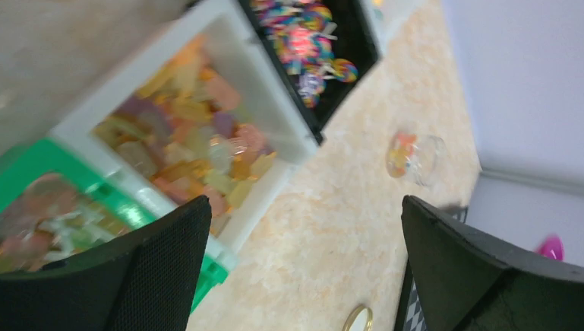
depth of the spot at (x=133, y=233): 102 mm
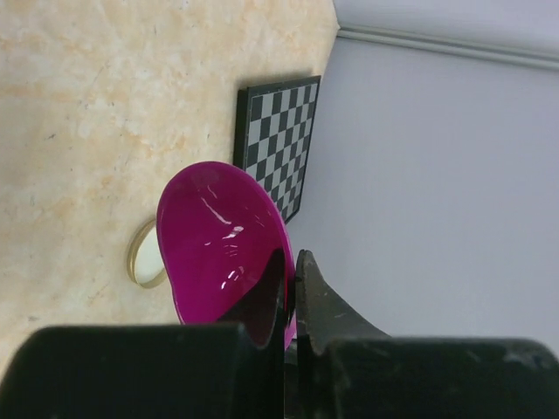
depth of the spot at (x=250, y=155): 583 mm
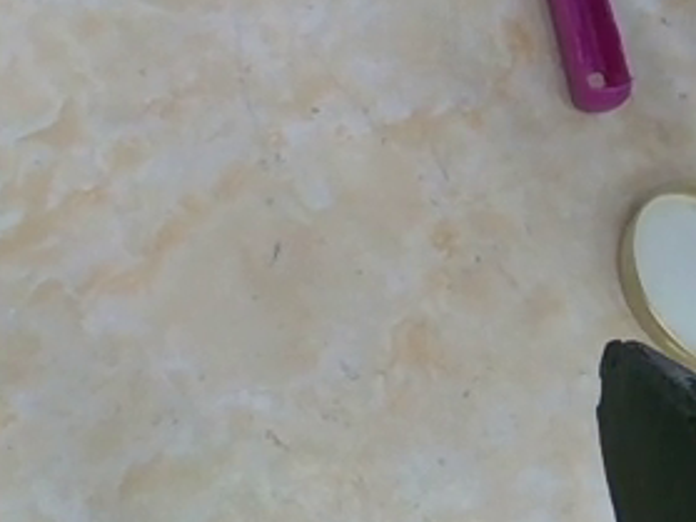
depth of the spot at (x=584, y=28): 480 mm
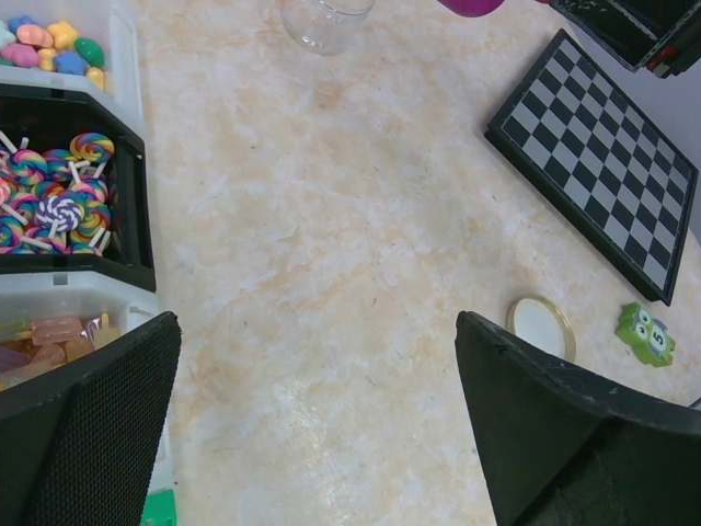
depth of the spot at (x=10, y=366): 259 mm
